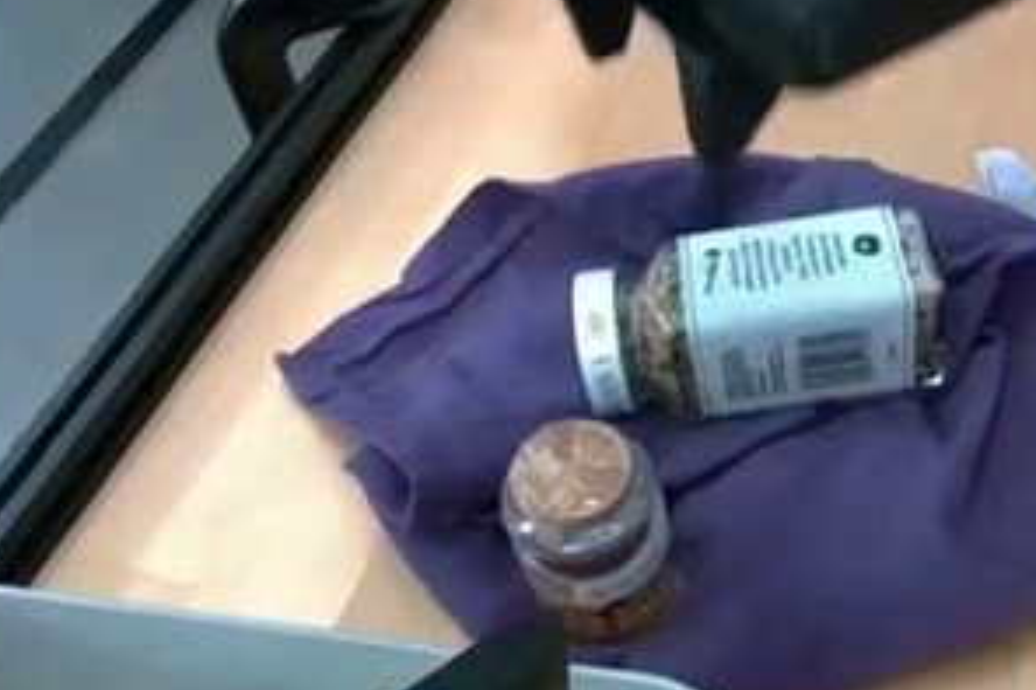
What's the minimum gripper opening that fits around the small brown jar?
4.0 centimeters.
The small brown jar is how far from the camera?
27.5 centimeters.
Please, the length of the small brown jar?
6.0 centimeters.
